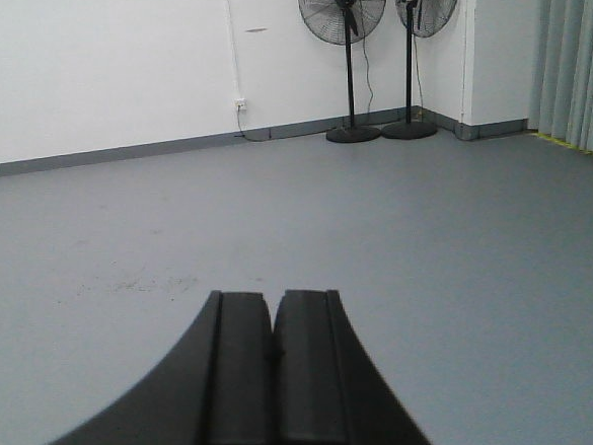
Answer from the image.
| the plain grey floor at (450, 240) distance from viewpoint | 2.08 meters |
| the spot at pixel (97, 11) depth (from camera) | 3.20 meters |
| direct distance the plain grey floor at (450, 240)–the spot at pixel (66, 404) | 1.50 meters |
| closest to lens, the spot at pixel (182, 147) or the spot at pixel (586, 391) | the spot at pixel (586, 391) |
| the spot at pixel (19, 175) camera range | 3.47 meters |
